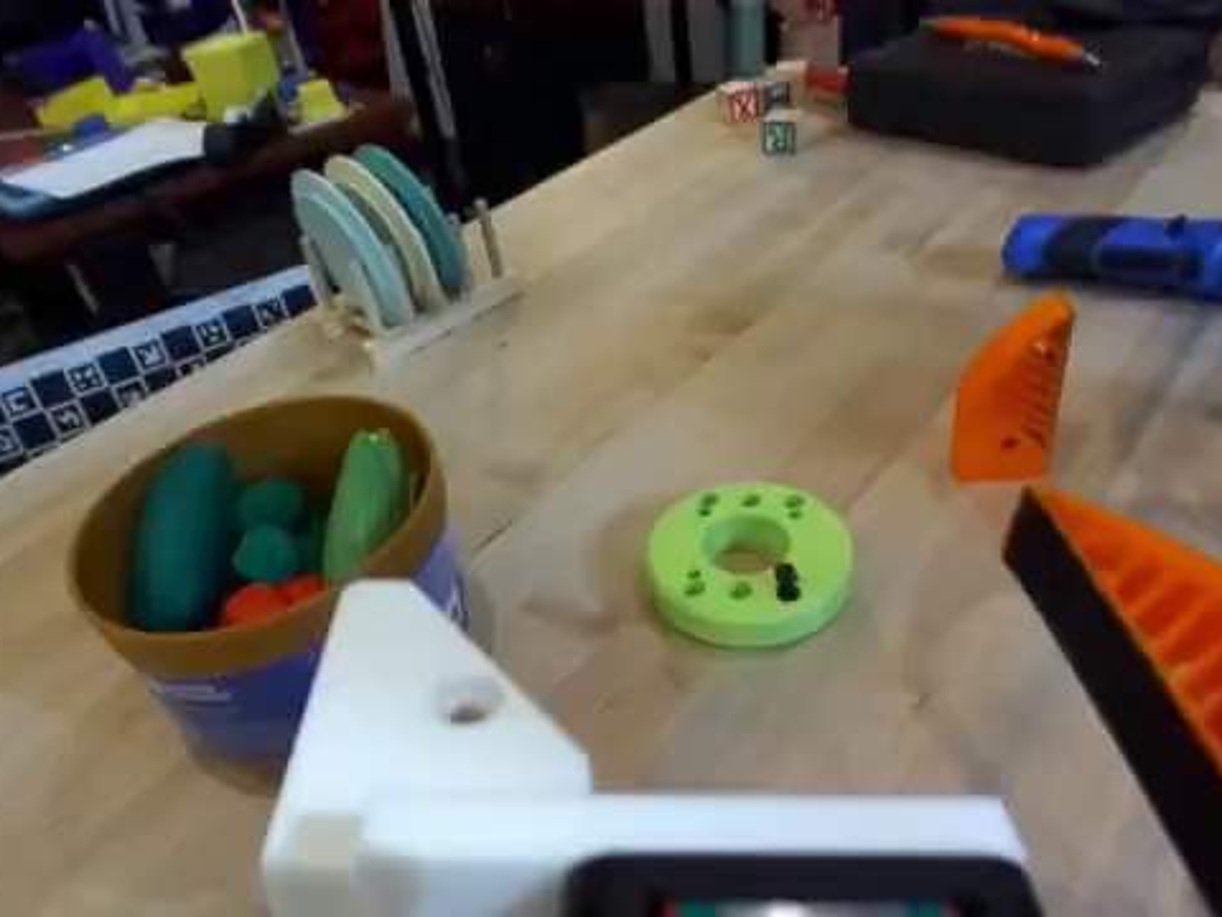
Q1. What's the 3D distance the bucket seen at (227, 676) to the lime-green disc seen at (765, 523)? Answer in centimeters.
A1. about 23.0 centimetres

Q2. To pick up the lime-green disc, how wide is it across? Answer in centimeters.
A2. about 8.5 centimetres

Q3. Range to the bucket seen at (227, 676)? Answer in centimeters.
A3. about 30.2 centimetres

